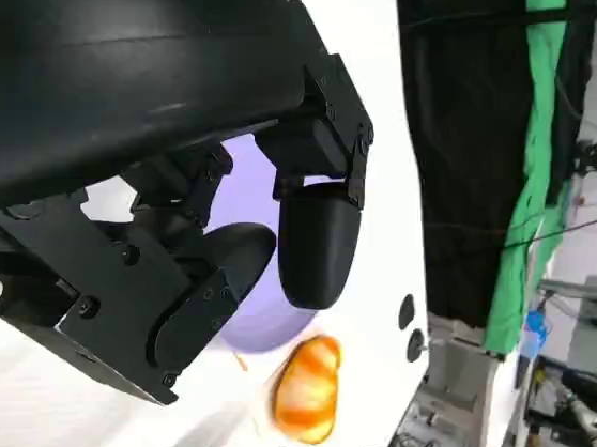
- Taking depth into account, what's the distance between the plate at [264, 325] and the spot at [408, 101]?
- Estimated: 70.4cm.
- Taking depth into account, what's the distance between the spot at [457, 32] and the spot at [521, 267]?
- Estimated: 51.3cm.
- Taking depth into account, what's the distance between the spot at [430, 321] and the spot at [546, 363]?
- Estimated: 112.5cm.
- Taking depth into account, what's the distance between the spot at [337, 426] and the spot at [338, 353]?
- Estimated: 13.3cm.
